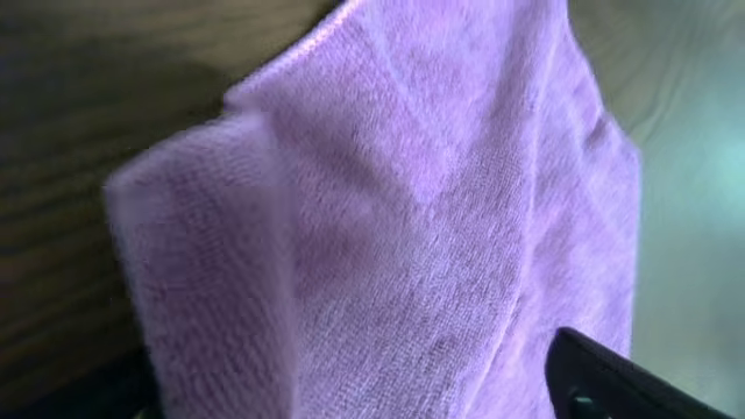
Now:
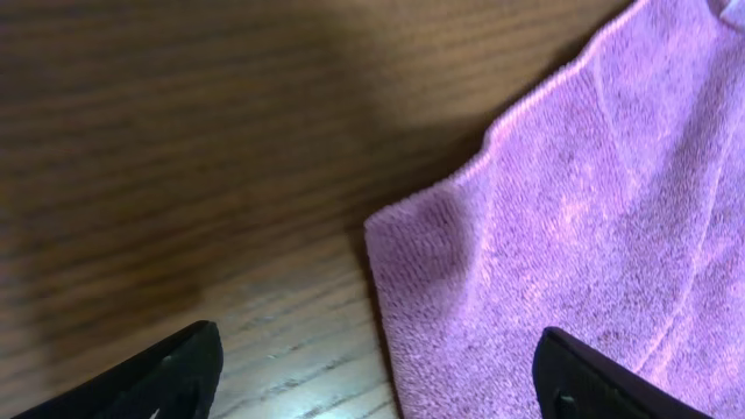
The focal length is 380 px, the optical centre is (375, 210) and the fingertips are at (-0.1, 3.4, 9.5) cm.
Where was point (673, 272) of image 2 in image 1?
[506, 250]
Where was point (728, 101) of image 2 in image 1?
[531, 58]
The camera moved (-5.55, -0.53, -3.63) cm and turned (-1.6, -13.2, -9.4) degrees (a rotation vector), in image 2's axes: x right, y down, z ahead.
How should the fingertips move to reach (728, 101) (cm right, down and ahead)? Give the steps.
Same point in image 1: (531, 58)
Lens distortion: small
Without the rotation = (531, 58) rotated by (1.6, 13.2, 9.4) degrees = (678, 62)
Shift in x = 678 - 728 = -50 px
Pixels from centre = 678 - 375 = 303 px
Depth = (focal length * move right - pixels from centre * move ahead) / shift = (380 * (-5.55) - 303 * (-3.63)) / (-50) = (-2109 - (-1099.89)) / (-50) = -1009.11 / (-50) = 20.2 cm
Right of the camera ≈ 19.0 cm
Down from the camera ≈ -5.9 cm
Offset = (right, down, depth) - fingertips = (19.0, -5.9, 20.2) - (-0.1, 3.4, 9.5) = (19.1, -9.3, 10.7) cm
If I closed now, would that point be between the fingertips? no
